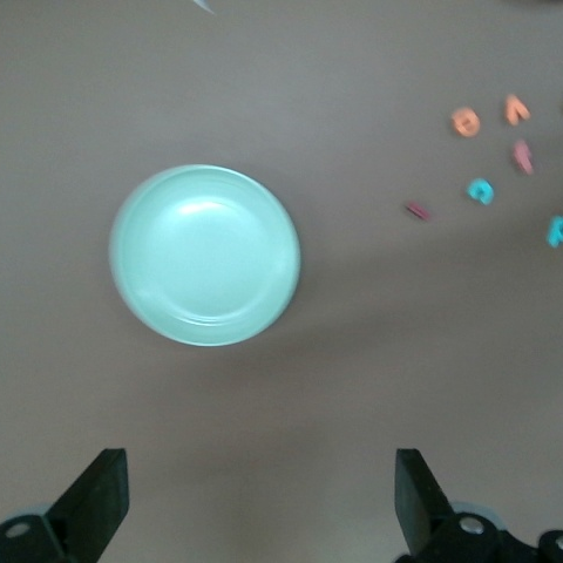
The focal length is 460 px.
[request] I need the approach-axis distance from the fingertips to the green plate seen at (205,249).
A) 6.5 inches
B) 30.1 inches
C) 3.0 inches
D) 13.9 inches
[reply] D)
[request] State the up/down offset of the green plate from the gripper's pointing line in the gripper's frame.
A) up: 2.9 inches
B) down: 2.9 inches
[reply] A)
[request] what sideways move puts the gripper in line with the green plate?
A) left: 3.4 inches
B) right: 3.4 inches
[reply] A)
